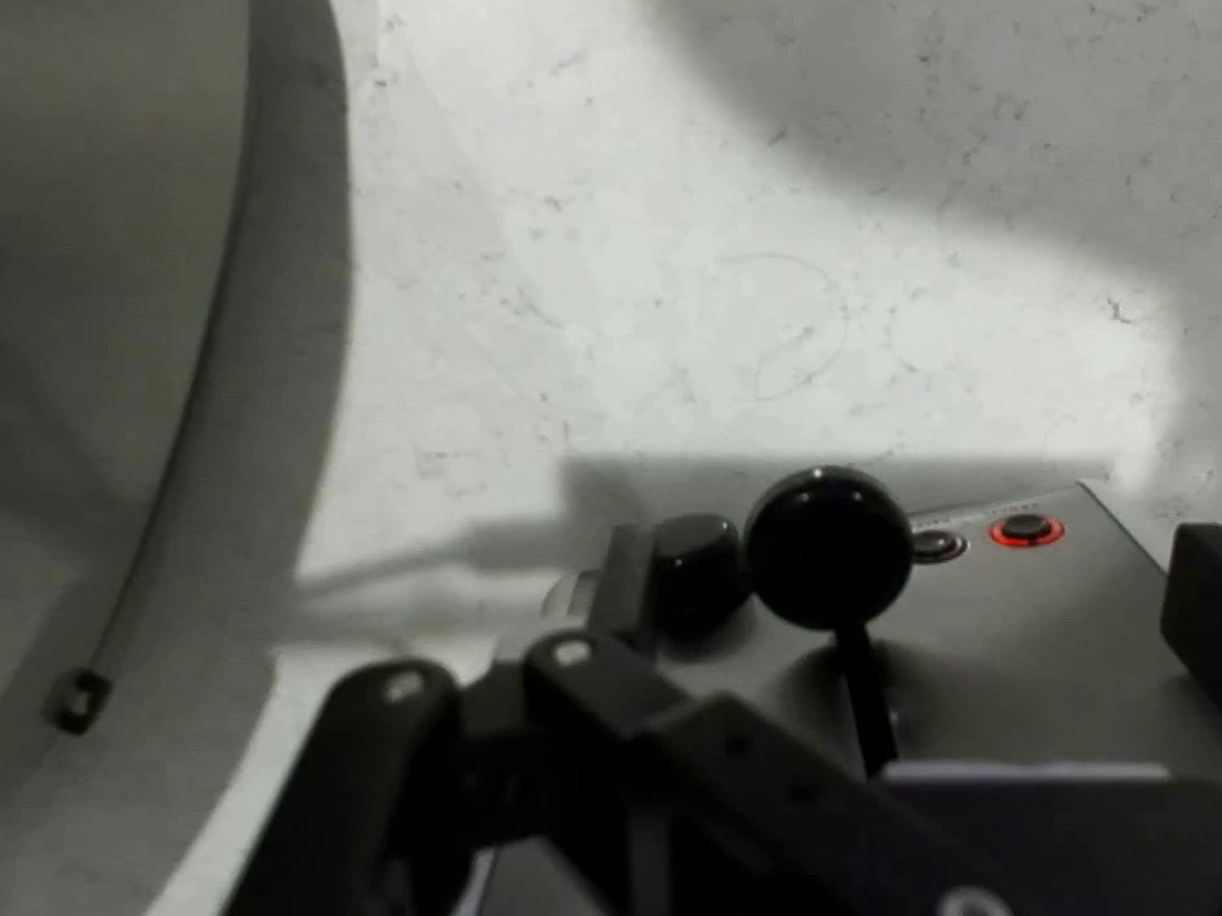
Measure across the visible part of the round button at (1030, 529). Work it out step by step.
Real size ≈ 1.6 cm
Opposite edges: (990, 529), (1063, 529)
Apparent size = 1063 - 990 = 73 px
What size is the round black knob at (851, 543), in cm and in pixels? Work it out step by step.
Real size ≈ 3.0 cm
Opposite edges: (747, 563), (911, 533)
Apparent size = sqrt((911 - 747)^2 + (563 - 533)^2) = 167 px
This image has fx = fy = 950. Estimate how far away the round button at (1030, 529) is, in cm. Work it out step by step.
Distance from the camera = focal length * real size / apparent size = 950 * 1.6 / 73 = 20.8 cm
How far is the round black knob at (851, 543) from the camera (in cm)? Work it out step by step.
Distance from the camera = focal length * real size / apparent size = 950 * 3.0 / 167 = 17.1 cm
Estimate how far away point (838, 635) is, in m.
0.191
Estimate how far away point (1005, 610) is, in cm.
19.0
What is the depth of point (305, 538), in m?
0.267
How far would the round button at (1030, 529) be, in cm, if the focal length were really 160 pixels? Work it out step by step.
Distance from the camera = focal length * real size / apparent size = 160 * 1.6 / 73 = 3.5 cm
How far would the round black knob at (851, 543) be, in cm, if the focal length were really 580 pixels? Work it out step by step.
Distance from the camera = focal length * real size / apparent size = 580 * 3.0 / 167 = 10.4 cm
